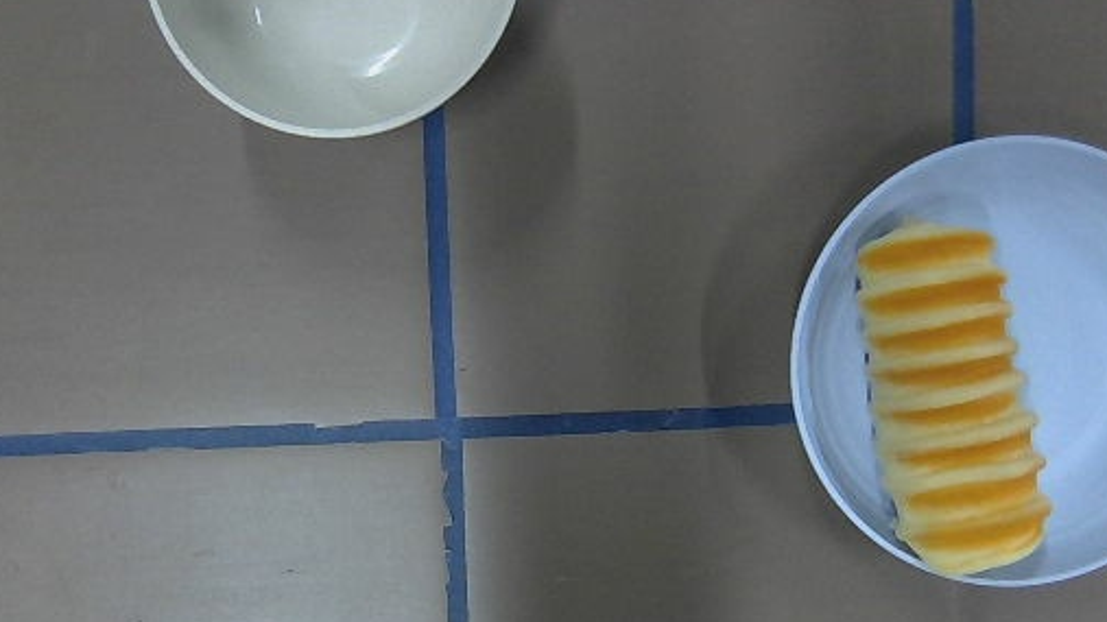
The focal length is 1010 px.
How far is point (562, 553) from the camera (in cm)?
48.0
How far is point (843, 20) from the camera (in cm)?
46.5
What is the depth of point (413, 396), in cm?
47.7
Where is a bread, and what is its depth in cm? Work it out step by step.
Position in the image: (961, 463)
Edges: (916, 220), (982, 570)
Size in the image = √((982 − 916)² + (570 − 220)²) = 356 px
Real size ≈ 15.2 cm
Distance from the camera = focal length × real size / size in the image = 1010 × 15.2 / 356 = 43.1 cm
